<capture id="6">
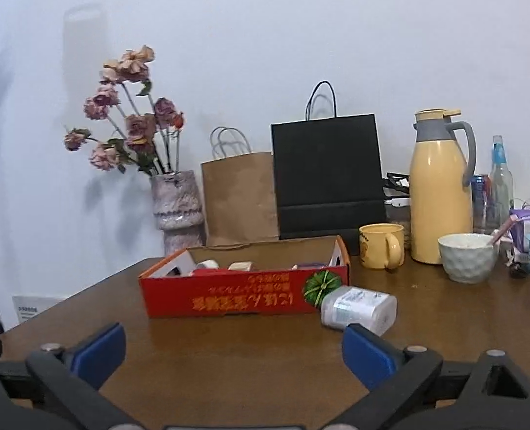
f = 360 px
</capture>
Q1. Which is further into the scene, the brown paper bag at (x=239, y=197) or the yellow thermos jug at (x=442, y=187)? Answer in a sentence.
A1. The brown paper bag is further away.

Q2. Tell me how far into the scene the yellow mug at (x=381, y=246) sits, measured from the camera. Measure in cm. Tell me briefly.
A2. 70.0 cm, roughly.

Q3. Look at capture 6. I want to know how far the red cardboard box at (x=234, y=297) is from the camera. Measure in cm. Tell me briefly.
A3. Somewhere near 53.9 cm.

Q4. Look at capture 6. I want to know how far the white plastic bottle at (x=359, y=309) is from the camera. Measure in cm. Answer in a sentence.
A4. I'd estimate 42.7 cm.

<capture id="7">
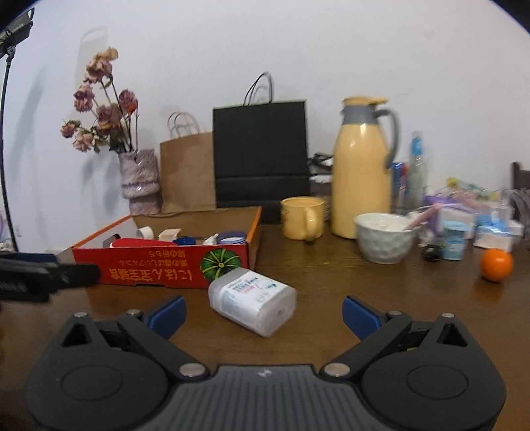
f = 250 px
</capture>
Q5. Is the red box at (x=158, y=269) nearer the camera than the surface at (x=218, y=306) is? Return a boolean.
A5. false

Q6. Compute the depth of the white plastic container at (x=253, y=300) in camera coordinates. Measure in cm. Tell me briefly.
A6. Looks like 24.8 cm.

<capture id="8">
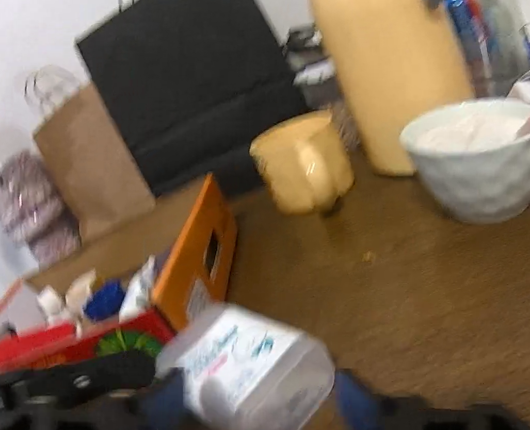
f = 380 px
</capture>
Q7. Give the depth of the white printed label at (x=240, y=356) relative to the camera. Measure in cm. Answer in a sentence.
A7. That's 14.4 cm.

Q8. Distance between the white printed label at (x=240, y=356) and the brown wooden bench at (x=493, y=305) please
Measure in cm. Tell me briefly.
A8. Approximately 14.8 cm.

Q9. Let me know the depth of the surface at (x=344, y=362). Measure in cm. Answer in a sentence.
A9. It's about 20.2 cm away.

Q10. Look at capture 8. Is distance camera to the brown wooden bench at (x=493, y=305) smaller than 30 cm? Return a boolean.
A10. true

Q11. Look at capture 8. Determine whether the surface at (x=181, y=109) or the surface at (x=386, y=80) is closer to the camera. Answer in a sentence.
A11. The surface at (x=386, y=80) is in front.

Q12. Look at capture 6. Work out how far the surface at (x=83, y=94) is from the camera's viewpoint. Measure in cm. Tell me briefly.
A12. Looks like 107.3 cm.

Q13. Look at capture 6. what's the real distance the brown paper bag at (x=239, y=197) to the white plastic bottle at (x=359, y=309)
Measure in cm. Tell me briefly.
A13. Straight line: 56.8 cm.

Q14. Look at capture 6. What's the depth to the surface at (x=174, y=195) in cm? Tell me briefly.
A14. About 92.1 cm from the camera.

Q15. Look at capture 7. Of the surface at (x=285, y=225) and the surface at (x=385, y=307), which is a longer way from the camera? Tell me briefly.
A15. The surface at (x=285, y=225).

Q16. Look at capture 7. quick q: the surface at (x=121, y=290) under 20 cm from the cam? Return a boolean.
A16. false

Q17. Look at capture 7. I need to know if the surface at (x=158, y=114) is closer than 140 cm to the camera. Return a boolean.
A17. true

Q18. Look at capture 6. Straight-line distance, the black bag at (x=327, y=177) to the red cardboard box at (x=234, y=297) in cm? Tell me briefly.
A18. Best guess: 41.6 cm.

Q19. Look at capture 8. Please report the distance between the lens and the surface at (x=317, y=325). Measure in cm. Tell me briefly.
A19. 24.0 cm from the camera.

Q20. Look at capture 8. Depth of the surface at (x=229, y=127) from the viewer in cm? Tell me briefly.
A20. 50.3 cm, roughly.

